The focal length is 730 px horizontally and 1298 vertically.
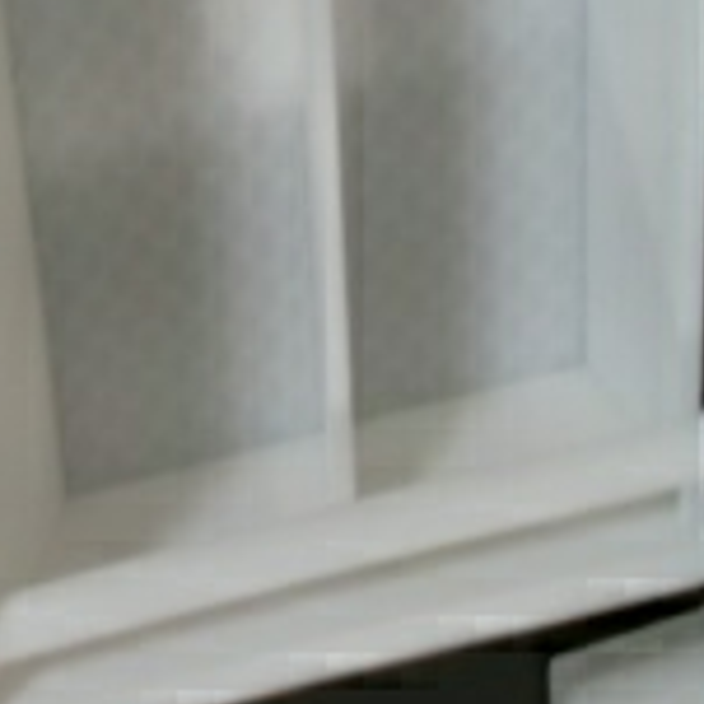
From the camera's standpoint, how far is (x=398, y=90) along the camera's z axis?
164 mm

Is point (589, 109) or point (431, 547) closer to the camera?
point (431, 547)

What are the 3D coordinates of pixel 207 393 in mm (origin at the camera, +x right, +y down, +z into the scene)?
(-34, 6, 170)

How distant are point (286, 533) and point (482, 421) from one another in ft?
0.20

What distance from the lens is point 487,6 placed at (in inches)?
6.46

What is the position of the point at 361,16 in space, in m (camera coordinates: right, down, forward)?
(0.002, -0.041, 0.161)

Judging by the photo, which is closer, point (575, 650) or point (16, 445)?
point (16, 445)

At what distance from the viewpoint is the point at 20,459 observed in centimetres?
14.7

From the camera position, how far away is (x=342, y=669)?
0.12m

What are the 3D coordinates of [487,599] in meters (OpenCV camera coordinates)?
(0.023, 0.023, 0.125)

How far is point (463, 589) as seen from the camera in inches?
4.96

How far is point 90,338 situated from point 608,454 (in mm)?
109

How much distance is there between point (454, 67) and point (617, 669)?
9.1cm

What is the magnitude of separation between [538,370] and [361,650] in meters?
0.08

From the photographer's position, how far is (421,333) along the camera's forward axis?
0.17m

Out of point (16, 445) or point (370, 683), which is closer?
point (16, 445)

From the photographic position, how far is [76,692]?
0.12 metres

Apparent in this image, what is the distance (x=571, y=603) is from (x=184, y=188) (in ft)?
0.30

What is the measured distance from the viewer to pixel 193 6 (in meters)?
0.16

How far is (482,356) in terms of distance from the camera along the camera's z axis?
0.579 feet

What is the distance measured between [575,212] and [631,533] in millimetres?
55
